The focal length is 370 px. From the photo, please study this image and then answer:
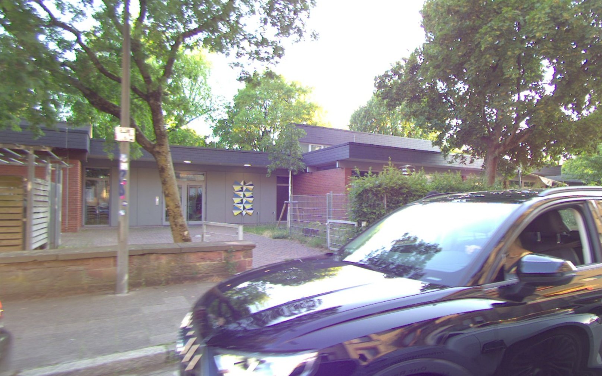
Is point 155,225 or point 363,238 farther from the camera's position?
point 155,225

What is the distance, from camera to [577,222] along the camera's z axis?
7.41 ft

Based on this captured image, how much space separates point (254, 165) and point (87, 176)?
26.1 feet

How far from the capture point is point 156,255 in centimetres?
623

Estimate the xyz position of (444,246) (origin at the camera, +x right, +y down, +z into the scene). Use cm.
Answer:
(138, 54, 344)

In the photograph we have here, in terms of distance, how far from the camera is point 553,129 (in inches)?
478

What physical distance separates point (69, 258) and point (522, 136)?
49.6 feet

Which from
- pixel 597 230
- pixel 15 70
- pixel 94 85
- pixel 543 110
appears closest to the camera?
pixel 597 230

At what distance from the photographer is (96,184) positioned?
1958 cm

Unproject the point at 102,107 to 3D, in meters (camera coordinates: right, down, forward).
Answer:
(-4.07, -1.58, 7.89)

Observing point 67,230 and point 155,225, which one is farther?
point 155,225

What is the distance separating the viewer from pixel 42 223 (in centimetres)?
924

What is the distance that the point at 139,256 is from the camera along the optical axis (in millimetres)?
6102

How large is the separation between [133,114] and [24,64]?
3.12 metres

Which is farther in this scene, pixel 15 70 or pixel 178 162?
pixel 178 162

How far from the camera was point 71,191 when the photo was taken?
14.9 meters

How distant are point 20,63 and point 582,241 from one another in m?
6.29

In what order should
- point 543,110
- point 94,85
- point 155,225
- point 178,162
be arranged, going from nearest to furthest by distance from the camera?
point 94,85, point 543,110, point 155,225, point 178,162

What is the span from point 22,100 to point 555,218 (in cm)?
650

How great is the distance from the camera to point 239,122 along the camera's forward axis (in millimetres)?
36218

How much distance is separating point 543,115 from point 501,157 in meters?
5.68

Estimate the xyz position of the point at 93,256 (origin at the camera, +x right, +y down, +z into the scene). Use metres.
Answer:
(-3.18, 1.00, 5.85)

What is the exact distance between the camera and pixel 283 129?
15000mm
